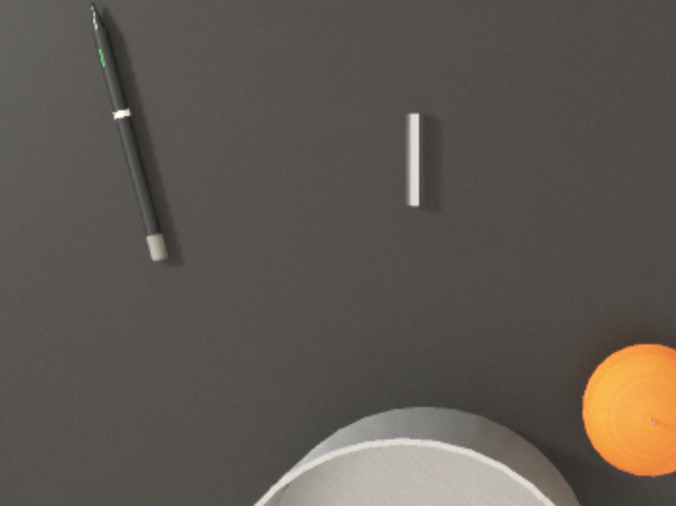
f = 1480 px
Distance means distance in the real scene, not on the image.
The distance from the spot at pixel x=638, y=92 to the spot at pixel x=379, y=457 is 25 cm.
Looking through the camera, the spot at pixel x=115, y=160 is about 86 cm away.
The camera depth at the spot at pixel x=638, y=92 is 81 cm.
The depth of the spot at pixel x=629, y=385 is 76 cm.
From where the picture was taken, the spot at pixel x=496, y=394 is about 84 cm away.
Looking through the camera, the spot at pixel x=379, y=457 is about 84 cm away.
